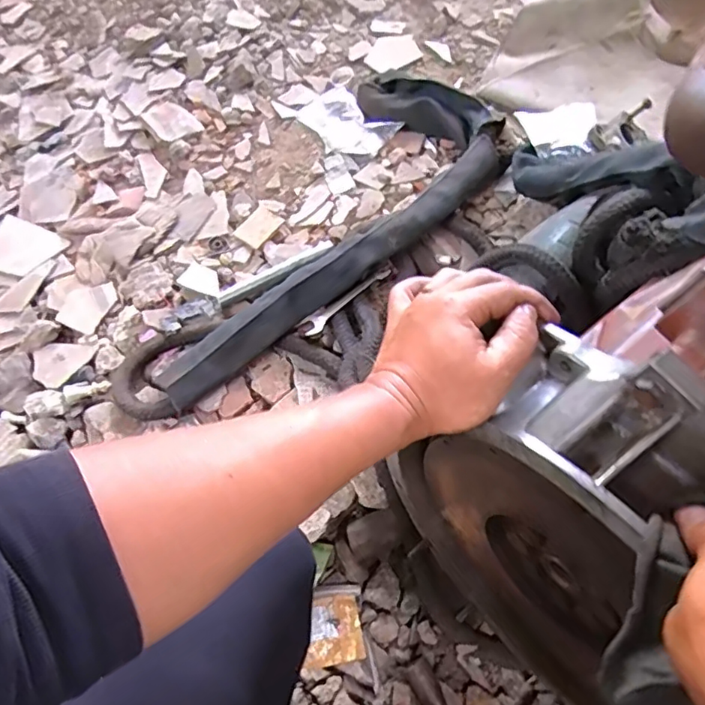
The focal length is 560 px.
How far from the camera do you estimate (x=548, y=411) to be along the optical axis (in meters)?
0.33

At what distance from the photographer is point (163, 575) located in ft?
0.71

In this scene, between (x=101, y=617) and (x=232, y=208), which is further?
(x=232, y=208)

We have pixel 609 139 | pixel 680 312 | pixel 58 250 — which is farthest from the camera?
pixel 58 250

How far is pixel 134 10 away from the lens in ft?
3.28

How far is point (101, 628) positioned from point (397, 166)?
810mm

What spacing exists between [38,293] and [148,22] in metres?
0.54

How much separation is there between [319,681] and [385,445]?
1.499 ft

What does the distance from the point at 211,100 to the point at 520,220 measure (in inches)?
21.75

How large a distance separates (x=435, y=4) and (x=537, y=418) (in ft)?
3.21

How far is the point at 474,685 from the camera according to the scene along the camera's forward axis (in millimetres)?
634

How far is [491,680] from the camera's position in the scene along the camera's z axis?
0.64 metres

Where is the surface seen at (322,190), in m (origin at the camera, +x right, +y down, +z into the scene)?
(-0.047, -0.256, 0.880)

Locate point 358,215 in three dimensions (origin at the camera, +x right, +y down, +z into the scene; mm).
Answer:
(10, -212, 865)

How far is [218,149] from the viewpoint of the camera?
3.018 ft

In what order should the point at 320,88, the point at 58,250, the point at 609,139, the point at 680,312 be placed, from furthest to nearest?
1. the point at 320,88
2. the point at 58,250
3. the point at 609,139
4. the point at 680,312

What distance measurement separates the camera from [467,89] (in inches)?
37.93

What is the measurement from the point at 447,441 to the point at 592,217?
0.33 metres

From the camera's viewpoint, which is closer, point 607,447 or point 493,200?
point 607,447

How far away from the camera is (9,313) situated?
2.601ft

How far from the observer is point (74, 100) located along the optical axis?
94.9 centimetres

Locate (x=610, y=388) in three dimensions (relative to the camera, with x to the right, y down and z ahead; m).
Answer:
(0.145, 0.020, 0.313)

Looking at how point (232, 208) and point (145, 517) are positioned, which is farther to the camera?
point (232, 208)
